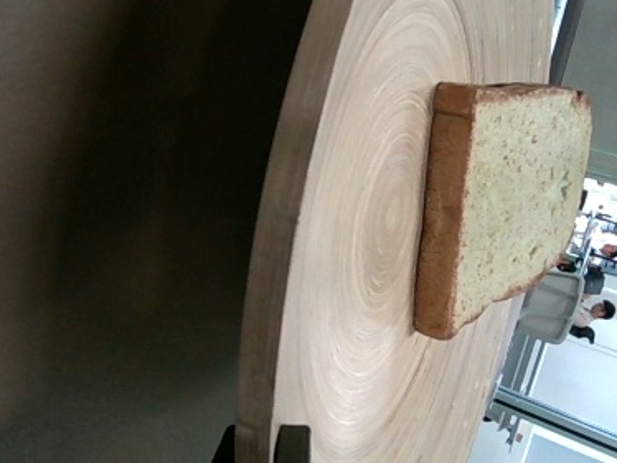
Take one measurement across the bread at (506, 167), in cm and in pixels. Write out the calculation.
Real size ≈ 8.9 cm
Edge pixels: (493, 301), (515, 84)
Size in pixels = √((515 - 493)² + (301 - 84)²) = 218 px
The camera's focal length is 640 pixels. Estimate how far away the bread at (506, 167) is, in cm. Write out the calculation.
Distance from the camera = focal length × real size / size in pixels = 640 × 8.9 / 218 = 26.1 cm
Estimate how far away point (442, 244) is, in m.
0.234
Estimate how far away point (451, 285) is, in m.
0.238
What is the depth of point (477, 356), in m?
0.321
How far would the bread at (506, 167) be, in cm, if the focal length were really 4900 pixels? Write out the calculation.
Distance from the camera = focal length × real size / size in pixels = 4900 × 8.9 / 218 = 200.0 cm
